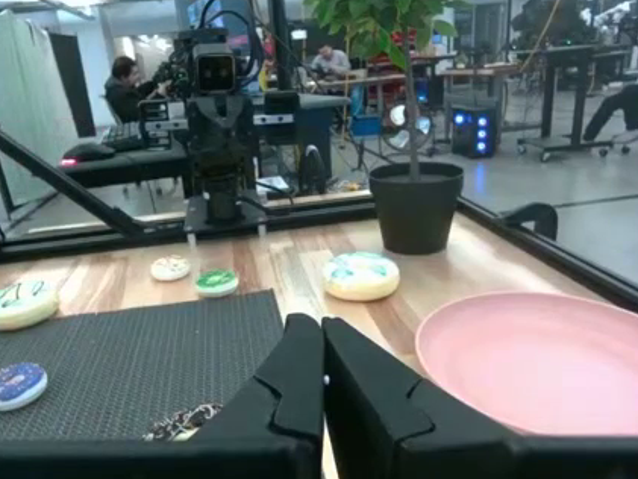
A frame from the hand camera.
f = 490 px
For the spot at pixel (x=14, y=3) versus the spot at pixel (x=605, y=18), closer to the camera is the spot at pixel (x=14, y=3).
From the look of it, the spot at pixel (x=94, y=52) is 3.31 m from the camera.
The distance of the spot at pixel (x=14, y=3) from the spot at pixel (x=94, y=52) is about 0.57 m.
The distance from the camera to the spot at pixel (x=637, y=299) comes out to 0.48 m.
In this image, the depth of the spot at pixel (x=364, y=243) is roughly 0.69 m.
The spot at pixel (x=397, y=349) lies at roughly 0.43 m from the camera.
